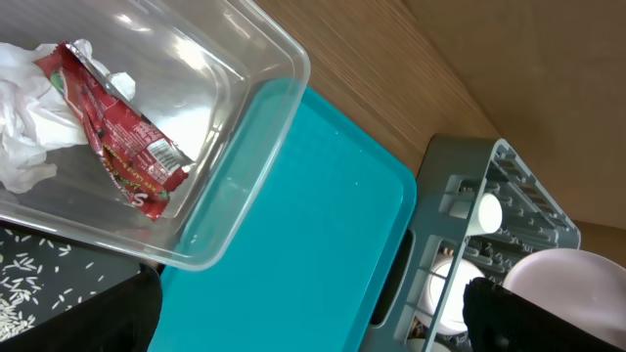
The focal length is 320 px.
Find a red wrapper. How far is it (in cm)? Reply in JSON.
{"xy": [140, 155], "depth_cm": 26.1}
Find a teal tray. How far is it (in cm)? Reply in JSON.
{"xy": [284, 297], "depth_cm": 38.6}
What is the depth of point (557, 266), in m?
0.495
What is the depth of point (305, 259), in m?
0.398
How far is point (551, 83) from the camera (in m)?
0.475
